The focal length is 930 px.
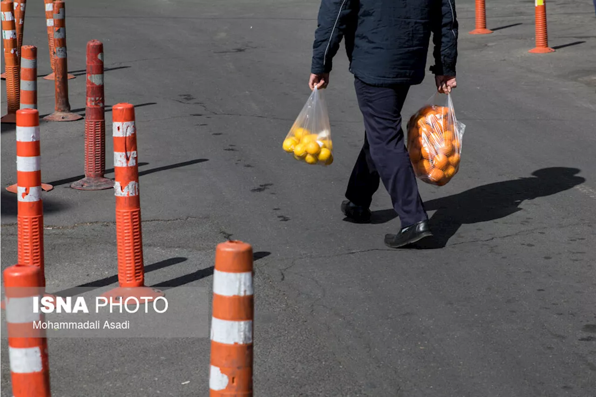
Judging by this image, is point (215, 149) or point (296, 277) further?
point (215, 149)

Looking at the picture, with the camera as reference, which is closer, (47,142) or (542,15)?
(47,142)

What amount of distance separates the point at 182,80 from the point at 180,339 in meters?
8.96

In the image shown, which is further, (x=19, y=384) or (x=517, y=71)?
(x=517, y=71)

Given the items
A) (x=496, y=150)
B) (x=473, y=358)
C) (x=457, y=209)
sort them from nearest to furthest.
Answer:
(x=473, y=358), (x=457, y=209), (x=496, y=150)

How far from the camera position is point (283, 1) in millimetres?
23938

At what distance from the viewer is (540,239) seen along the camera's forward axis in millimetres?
6551

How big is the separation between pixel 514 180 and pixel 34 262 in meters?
4.43

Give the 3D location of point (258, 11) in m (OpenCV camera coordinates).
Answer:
(-0.94, -4.41, 21.88)

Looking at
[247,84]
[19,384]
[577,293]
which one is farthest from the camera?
[247,84]

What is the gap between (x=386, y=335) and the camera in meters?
4.95

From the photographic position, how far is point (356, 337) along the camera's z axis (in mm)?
4910

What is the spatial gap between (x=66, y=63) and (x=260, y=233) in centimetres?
504

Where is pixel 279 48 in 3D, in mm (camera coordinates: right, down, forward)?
(-325, -2657, 16344)

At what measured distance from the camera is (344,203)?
23.5ft

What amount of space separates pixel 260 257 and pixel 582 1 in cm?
1799

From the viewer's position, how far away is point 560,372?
4500 millimetres

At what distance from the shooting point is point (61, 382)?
442 cm

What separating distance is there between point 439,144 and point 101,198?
2.95m

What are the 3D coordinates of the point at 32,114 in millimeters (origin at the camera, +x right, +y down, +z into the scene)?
(-1489, -473, 5188)

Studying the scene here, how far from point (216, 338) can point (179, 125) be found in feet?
25.0

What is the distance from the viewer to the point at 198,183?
816 centimetres

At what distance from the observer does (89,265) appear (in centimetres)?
610
